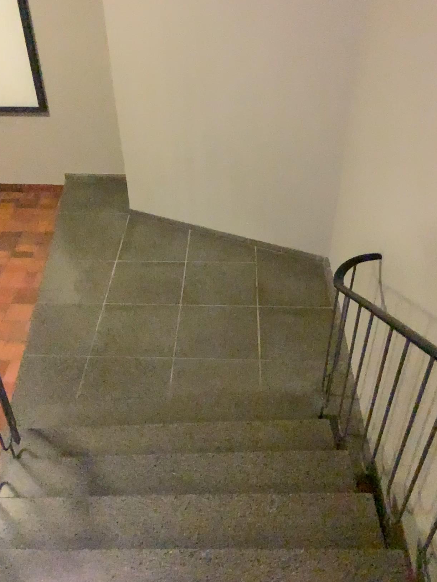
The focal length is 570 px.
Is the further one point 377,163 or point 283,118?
point 283,118

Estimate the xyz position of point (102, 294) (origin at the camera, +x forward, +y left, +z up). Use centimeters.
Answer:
(439, 91, -2)

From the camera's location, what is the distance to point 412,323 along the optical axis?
2.43 metres

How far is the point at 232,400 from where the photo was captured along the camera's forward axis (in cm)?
346

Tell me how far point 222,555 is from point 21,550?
73 cm

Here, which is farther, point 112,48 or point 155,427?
point 112,48

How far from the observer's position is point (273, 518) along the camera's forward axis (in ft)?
7.42

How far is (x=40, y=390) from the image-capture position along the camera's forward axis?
3.64 m

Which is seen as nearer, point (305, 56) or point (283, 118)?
point (305, 56)

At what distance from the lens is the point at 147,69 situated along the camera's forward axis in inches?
168

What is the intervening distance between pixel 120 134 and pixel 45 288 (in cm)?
144

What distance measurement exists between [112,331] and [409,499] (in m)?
2.36

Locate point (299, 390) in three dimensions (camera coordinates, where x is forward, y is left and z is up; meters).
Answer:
(3.53, -0.50, -0.61)

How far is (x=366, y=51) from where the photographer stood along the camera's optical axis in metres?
3.25

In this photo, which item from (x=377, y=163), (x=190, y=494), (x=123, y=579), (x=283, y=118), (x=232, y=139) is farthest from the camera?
(x=232, y=139)

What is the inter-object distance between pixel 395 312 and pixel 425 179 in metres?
0.65

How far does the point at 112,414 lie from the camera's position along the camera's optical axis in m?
3.31

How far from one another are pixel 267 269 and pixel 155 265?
3.03 ft

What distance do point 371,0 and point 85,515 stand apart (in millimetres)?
2989

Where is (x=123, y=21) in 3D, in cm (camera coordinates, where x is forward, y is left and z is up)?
(411, 70, 198)

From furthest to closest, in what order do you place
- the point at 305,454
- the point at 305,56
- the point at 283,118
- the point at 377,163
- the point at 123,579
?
the point at 283,118, the point at 305,56, the point at 377,163, the point at 305,454, the point at 123,579

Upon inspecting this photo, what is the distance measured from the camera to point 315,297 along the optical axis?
14.3 ft

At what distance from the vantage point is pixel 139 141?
4724 millimetres
